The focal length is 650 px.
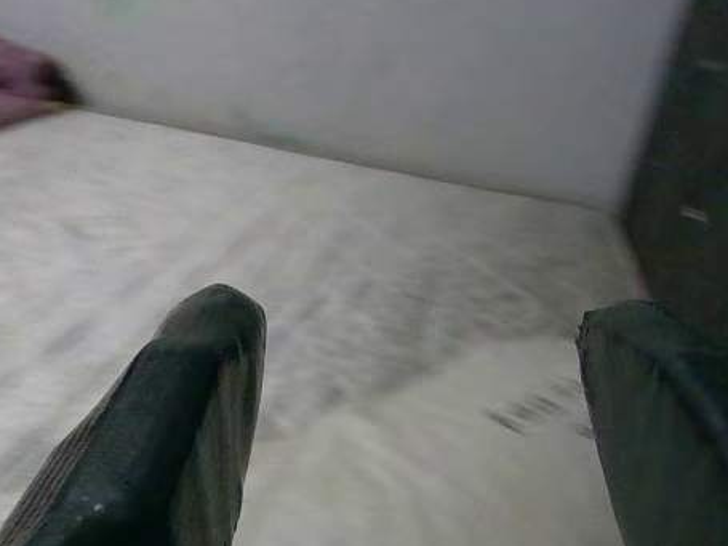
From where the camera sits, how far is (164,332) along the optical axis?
0.081 metres

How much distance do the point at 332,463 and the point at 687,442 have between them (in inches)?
14.67

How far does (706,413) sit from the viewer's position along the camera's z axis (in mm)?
68

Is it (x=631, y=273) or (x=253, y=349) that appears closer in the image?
(x=253, y=349)

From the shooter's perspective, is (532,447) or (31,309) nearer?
(532,447)

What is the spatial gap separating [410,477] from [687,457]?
0.350m

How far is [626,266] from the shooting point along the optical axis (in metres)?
1.127

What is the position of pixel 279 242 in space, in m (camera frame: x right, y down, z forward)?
(-0.135, -0.048, 1.047)

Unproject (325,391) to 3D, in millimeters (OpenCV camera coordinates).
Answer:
(-43, 132, 734)

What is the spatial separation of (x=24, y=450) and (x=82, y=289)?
11.66 inches

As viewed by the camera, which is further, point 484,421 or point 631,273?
point 631,273

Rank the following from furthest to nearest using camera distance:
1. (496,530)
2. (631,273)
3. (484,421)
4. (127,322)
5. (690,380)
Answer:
(631,273) → (127,322) → (484,421) → (496,530) → (690,380)

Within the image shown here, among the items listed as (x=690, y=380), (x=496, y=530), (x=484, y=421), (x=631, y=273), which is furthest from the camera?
(x=631, y=273)

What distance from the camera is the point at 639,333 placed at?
87mm

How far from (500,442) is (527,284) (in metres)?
0.617

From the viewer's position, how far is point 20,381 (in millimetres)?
684

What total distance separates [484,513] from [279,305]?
544 millimetres

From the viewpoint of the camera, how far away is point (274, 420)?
2.227ft

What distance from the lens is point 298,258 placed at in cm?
100.9

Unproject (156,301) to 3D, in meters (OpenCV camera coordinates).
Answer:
(-0.268, 0.037, 0.851)

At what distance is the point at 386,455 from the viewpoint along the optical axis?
1.395 feet

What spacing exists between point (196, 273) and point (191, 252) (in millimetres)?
65

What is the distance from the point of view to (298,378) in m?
0.745
